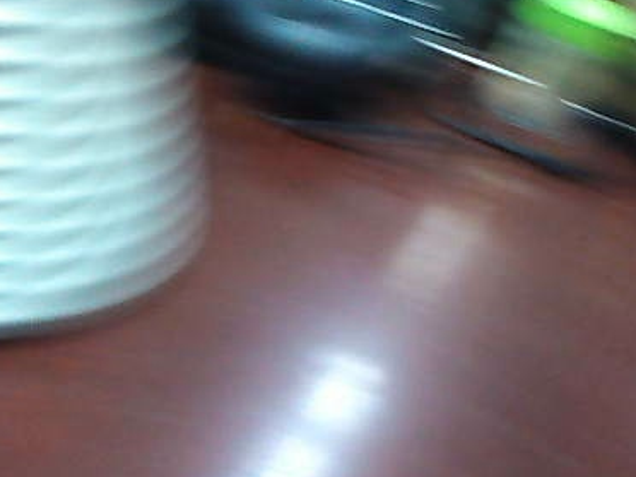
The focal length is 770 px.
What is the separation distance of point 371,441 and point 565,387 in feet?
0.312

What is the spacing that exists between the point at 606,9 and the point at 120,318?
13.81 inches

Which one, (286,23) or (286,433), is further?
(286,23)

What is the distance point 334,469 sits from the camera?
0.799 feet

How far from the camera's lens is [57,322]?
255mm

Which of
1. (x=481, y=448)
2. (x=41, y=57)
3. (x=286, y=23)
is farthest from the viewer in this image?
(x=286, y=23)

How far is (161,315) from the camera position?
0.899ft

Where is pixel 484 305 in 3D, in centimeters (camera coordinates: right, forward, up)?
(7.2, 33.5, -2.9)

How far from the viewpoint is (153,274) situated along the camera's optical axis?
0.287m

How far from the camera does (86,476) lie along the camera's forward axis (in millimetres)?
216

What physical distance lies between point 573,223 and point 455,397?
17.0 centimetres

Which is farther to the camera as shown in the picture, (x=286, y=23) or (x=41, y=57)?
(x=286, y=23)

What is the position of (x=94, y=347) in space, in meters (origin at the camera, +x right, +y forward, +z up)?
(-0.073, 0.254, -0.036)

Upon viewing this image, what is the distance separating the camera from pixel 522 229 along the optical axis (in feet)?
1.301

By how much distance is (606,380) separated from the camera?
1.044 ft

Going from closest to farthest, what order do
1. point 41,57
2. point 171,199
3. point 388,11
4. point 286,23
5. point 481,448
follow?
point 41,57 → point 481,448 → point 171,199 → point 286,23 → point 388,11

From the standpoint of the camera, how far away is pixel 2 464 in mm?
211

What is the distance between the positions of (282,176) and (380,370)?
12.2 centimetres

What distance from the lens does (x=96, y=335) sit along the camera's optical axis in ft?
0.845

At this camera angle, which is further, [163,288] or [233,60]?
[233,60]

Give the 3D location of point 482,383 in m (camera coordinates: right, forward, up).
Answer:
(0.063, 0.296, -0.055)

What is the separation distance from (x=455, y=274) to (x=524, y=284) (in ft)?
0.113

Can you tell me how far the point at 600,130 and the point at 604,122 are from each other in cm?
1.4
